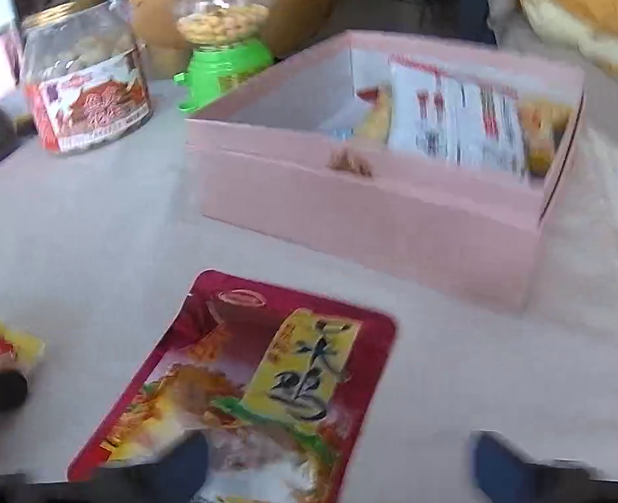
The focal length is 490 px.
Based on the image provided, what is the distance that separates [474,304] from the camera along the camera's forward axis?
8.58 inches

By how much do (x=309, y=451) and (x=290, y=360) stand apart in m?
0.045

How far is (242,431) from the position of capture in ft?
0.586

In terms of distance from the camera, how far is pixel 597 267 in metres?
0.227

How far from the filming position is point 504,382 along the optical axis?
0.598ft

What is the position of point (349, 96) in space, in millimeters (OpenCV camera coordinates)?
(33, -130, 398)

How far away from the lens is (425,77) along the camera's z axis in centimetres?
27.1

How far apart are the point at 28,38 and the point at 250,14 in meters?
0.210

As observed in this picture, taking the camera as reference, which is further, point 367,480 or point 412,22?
point 412,22

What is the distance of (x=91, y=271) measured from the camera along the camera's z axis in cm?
27.1

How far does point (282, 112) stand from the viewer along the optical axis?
33.1 cm

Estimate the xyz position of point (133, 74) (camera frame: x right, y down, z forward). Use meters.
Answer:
(-0.161, -0.166, 0.412)

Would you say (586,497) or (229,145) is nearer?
(586,497)

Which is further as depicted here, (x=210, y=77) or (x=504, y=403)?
(x=210, y=77)

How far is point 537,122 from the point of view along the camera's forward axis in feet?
0.927

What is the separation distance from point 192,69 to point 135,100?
2.61 inches

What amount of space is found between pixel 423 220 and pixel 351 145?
0.148 feet

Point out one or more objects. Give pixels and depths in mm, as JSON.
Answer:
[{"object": "pink box", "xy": [373, 206], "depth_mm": 220}, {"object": "red chicken snack pouch", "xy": [254, 404], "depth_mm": 188}]
